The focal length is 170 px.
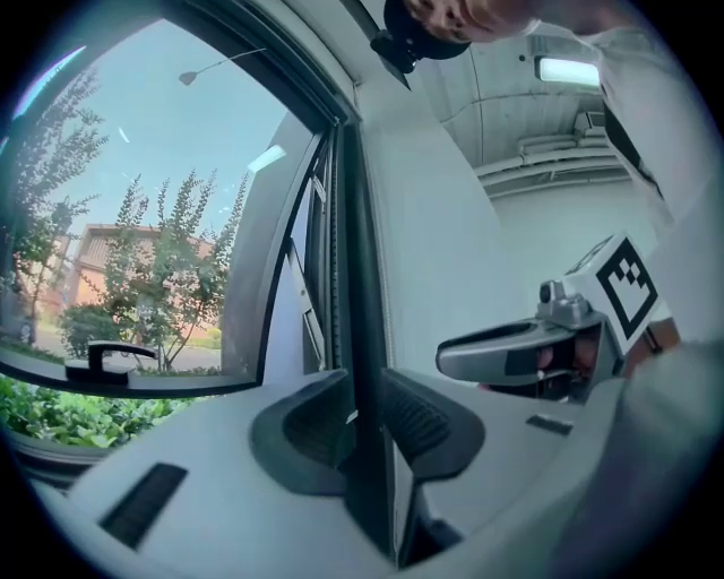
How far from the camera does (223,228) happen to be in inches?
10.84

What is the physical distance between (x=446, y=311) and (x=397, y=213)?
8.55 inches

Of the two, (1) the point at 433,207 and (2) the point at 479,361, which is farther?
(1) the point at 433,207

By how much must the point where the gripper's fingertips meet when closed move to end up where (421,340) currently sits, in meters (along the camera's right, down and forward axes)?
(0.086, 0.032, 0.150)

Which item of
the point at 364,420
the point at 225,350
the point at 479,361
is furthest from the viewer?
the point at 225,350

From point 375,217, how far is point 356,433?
0.42 meters

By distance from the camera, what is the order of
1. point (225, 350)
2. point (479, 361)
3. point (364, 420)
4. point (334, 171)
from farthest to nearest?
point (334, 171), point (225, 350), point (364, 420), point (479, 361)

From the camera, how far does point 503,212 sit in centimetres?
147.7

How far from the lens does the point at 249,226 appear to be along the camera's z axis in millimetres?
323

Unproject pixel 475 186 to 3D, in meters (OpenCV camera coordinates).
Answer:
(0.208, -0.190, 0.254)

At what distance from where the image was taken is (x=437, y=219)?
0.28 metres

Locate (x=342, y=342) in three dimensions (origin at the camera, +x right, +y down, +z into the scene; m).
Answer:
(-0.031, 0.079, 0.241)

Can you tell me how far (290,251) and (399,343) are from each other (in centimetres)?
30.8

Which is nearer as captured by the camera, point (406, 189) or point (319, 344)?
point (319, 344)

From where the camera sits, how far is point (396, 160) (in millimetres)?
364

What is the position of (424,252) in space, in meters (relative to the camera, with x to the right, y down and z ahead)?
(0.108, -0.062, 0.287)

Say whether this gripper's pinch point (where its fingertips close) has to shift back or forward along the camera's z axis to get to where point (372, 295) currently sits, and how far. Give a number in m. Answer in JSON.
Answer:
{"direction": "forward", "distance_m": 0.175}

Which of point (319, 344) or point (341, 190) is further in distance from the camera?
point (341, 190)

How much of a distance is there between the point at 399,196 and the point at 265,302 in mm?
373

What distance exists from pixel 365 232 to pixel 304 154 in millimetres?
376

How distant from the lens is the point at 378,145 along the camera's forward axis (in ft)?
1.35

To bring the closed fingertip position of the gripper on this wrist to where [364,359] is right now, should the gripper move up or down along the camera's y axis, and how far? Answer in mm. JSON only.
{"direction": "down", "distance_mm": 60}

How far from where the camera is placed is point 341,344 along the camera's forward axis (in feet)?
0.78

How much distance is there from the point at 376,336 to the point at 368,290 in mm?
78

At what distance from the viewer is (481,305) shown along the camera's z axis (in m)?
0.22

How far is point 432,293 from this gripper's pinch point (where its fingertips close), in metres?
0.19

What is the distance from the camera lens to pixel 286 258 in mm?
377
